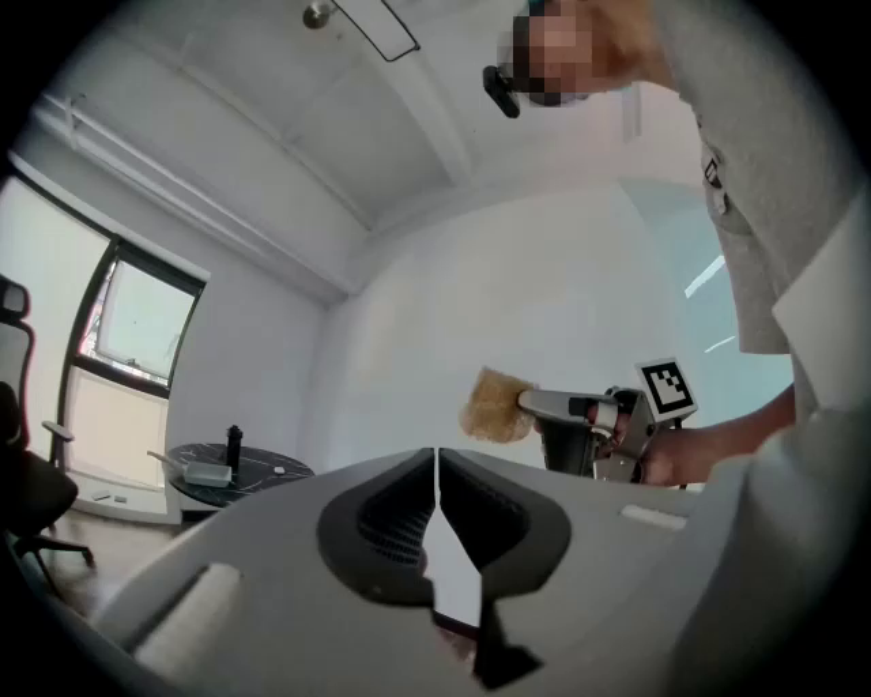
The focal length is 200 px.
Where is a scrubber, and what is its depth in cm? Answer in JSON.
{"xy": [493, 407], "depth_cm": 22.6}
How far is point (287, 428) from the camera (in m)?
1.404
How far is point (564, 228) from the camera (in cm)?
96.4
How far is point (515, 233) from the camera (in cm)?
111.2
